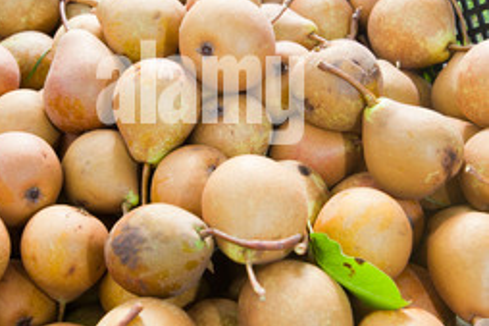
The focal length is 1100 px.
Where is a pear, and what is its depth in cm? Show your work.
Location: (407, 143)
Edge pixels: (326, 62), (443, 184)
Size in pixels = √((443 − 326)² + (184 − 62)²) = 169 px
Real size ≈ 8.9 cm
Depth = focal length × real size ÷ size in pixels = 1100 × 8.9 ÷ 169 = 57.9 cm
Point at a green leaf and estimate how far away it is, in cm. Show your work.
Location: (357, 274)
Edge pixels: (310, 240), (403, 307)
Size in pixels = √((403 − 310)² + (307 − 240)²) = 115 px
Real size ≈ 5.6 cm
Depth = focal length × real size ÷ size in pixels = 1100 × 5.6 ÷ 115 = 53.6 cm
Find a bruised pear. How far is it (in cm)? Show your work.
Location: (158, 249)
Edge pixels: (106, 253), (212, 247)
Size in pixels = √((212 − 106)² + (253 − 247)²) = 106 px
Real size ≈ 5.1 cm
Depth = focal length × real size ÷ size in pixels = 1100 × 5.1 ÷ 106 = 52.9 cm
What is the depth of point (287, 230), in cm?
53.6
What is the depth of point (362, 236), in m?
0.555
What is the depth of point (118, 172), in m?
0.608
